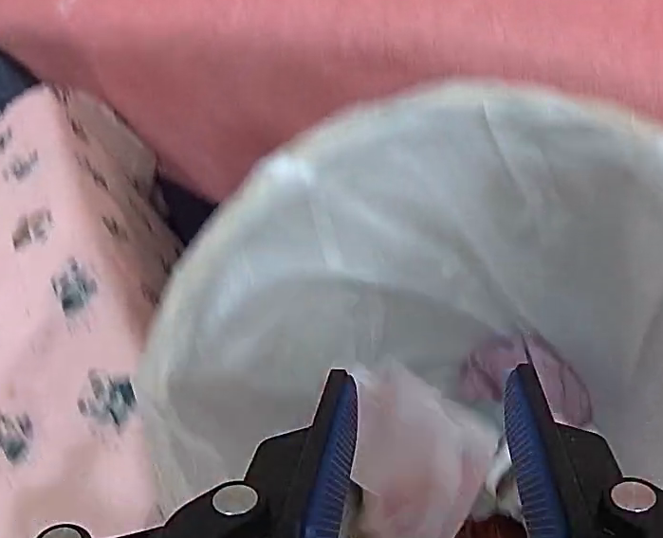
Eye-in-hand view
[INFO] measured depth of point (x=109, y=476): 0.229 meters.
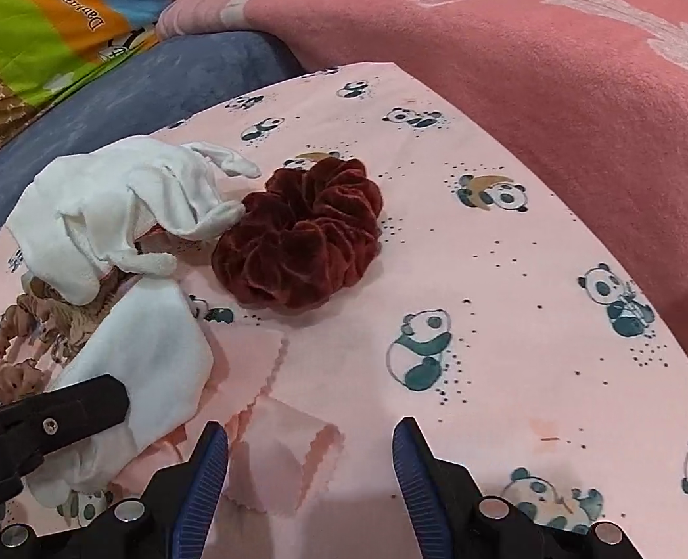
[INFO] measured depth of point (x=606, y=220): 0.279 meters.
